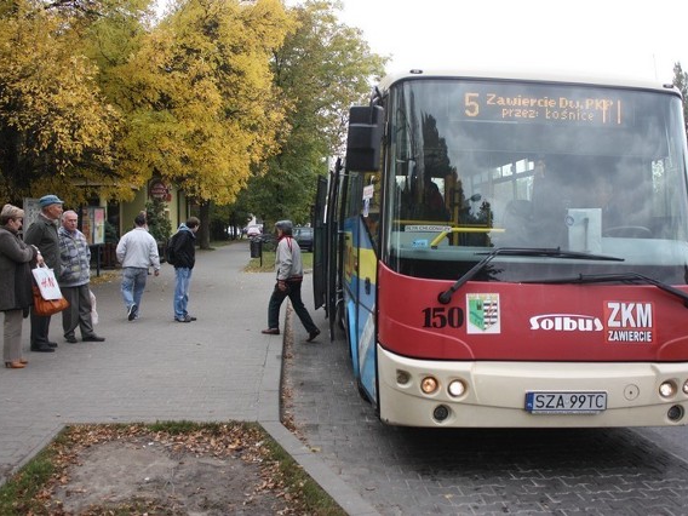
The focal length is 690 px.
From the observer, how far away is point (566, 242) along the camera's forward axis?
15.6ft

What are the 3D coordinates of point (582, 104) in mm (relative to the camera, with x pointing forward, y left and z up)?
(4935, -1724, 1109)

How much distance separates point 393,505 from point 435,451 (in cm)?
115

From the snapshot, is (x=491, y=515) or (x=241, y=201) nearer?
(x=491, y=515)

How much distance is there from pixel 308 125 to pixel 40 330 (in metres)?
26.4

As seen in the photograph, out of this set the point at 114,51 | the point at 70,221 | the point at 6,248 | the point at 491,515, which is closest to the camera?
the point at 491,515

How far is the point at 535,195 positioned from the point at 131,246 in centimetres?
823

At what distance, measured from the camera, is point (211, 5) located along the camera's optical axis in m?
15.5

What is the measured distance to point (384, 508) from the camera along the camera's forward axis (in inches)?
168

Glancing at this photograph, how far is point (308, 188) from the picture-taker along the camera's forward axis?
3593cm

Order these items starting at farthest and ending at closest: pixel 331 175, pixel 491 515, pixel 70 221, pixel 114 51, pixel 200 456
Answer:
1. pixel 114 51
2. pixel 331 175
3. pixel 70 221
4. pixel 200 456
5. pixel 491 515

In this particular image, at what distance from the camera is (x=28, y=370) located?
7.79 meters

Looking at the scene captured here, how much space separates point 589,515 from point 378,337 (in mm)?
1788

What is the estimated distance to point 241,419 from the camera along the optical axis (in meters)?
5.88

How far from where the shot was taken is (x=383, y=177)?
506cm

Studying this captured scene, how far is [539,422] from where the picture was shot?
4539 mm

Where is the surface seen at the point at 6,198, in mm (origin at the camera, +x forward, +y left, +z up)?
(15013, 7273, 1294)

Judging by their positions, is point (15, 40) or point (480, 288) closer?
point (480, 288)

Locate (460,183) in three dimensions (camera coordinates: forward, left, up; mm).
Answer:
(4833, -826, 526)

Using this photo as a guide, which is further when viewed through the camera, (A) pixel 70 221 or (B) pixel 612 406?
(A) pixel 70 221

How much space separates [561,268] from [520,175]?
724mm

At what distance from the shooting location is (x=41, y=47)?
11977 mm

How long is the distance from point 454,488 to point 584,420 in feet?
3.21
